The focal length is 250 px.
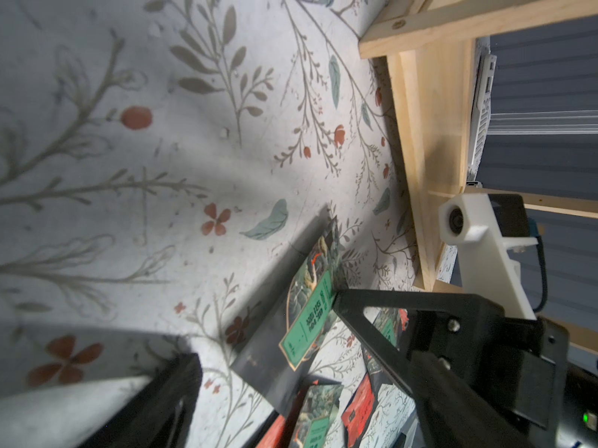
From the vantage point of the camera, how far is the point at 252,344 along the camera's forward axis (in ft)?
0.400

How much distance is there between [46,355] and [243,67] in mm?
100

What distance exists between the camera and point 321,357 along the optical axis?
18.4 cm

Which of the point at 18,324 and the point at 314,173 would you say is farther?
the point at 314,173

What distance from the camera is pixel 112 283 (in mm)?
74

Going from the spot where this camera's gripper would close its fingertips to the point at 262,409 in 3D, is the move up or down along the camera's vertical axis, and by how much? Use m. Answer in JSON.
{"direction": "down", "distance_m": 0.047}

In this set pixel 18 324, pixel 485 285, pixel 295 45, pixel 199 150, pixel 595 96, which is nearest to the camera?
pixel 18 324

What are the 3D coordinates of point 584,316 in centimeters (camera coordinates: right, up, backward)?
(62.8, -19.0, -54.6)

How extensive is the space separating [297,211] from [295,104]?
0.157ft

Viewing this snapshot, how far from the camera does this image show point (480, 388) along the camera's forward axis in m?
0.133

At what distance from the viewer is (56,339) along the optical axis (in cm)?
6.7

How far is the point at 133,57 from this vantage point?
0.222 ft

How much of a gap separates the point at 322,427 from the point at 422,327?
105mm

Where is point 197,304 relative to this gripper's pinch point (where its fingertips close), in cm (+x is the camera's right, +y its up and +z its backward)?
(-4.0, 2.2, -0.2)

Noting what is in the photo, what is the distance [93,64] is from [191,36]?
2.9 centimetres

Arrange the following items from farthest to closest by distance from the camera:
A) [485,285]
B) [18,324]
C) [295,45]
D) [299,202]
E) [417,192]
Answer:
[417,192]
[485,285]
[299,202]
[295,45]
[18,324]

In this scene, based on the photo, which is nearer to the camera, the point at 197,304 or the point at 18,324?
the point at 18,324

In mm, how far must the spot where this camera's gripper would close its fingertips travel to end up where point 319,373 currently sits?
107

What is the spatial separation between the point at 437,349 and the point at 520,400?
0.040 metres

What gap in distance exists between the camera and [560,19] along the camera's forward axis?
0.322ft

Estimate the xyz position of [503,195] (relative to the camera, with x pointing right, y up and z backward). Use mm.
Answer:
(147, 19, -179)

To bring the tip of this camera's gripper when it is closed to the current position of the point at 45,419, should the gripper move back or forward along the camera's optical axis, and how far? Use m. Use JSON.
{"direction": "back", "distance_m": 0.027}

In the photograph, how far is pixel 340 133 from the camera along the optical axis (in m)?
0.148

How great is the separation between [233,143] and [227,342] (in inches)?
3.14

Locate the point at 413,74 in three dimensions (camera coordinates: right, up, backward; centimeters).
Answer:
(6.9, 8.5, -15.2)

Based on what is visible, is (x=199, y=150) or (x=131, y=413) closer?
(x=131, y=413)

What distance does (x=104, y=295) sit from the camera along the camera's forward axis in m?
0.073
